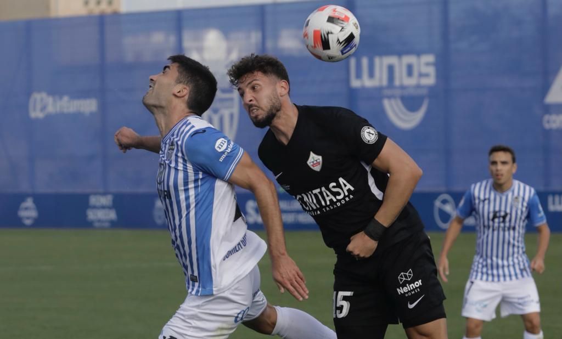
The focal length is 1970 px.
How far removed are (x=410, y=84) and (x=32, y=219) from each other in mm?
11351

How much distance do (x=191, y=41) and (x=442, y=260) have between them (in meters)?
34.5

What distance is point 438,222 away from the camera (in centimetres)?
4262

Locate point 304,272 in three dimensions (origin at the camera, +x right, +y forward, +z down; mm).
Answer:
(358, 29437, 1542)

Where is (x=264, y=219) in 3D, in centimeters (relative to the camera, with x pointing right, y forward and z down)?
(-9, 1077, 28)

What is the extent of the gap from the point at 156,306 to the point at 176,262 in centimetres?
980

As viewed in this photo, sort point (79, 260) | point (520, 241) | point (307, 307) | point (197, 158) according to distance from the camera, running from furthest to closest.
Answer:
point (79, 260)
point (307, 307)
point (520, 241)
point (197, 158)

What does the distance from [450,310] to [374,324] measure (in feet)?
32.4

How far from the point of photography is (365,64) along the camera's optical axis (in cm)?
4756

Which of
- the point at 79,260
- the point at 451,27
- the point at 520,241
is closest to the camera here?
the point at 520,241

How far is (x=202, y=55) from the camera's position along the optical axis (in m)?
51.7

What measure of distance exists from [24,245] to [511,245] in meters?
24.0

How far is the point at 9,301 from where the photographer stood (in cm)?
2369

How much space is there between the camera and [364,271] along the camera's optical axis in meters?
12.1

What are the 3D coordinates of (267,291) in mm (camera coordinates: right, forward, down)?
(-180, 25344, 1568)

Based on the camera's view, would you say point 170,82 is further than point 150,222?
No

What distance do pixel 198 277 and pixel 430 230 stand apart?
32.4 metres

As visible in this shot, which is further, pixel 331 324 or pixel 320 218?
pixel 331 324

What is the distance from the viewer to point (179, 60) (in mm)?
11594

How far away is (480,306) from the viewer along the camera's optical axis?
691 inches

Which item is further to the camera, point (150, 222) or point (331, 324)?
point (150, 222)

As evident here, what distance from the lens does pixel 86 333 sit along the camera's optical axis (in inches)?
765

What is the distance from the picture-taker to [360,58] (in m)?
47.7
